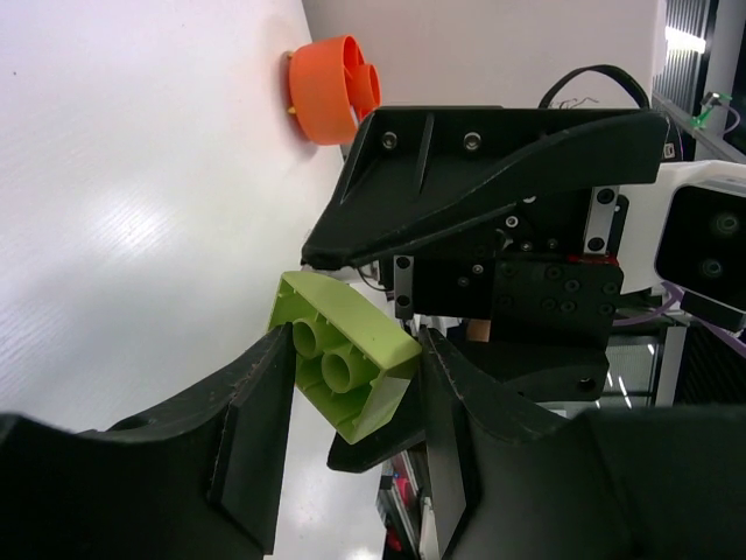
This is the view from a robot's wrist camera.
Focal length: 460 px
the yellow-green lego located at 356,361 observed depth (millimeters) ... 131
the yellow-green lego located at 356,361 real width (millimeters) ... 35
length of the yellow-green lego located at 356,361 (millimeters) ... 53
